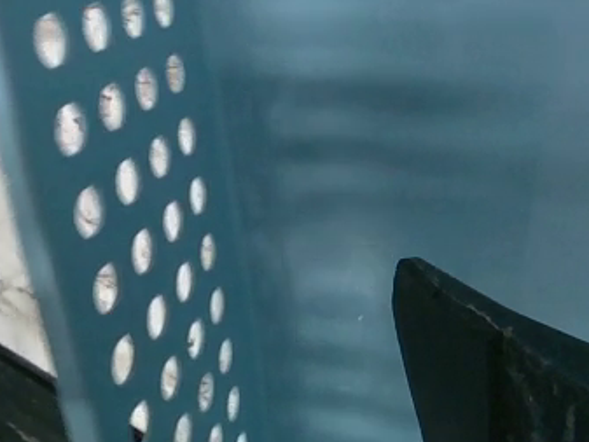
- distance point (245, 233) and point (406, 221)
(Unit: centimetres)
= 4.4
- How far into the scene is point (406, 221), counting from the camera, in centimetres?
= 18.0
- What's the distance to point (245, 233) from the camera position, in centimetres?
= 19.2
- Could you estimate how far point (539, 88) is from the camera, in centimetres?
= 15.8
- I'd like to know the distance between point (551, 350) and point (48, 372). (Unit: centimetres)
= 47.1
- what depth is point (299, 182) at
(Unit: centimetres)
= 18.3
